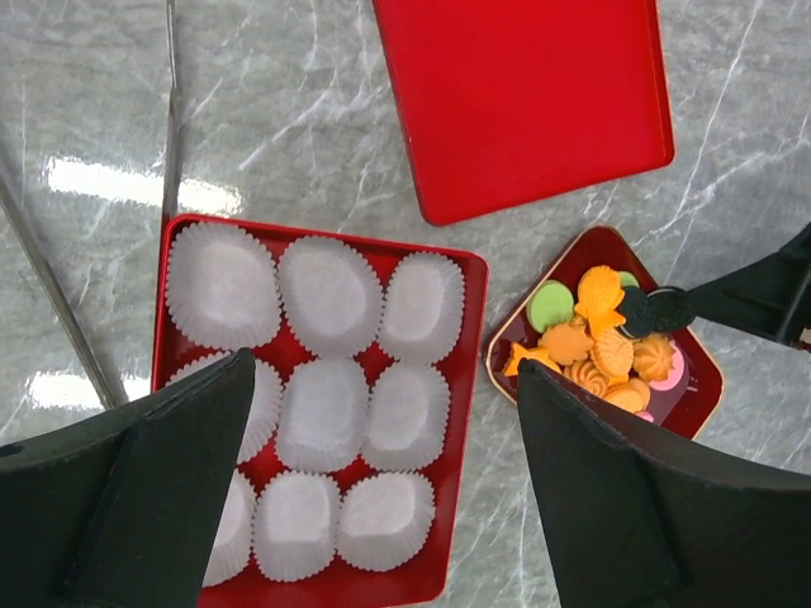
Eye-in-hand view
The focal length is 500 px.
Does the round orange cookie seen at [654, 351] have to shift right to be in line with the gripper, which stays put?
no
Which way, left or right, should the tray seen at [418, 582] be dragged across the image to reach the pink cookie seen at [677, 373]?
right
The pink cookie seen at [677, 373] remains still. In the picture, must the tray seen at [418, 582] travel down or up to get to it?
up
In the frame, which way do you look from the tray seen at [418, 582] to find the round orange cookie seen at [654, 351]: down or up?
up
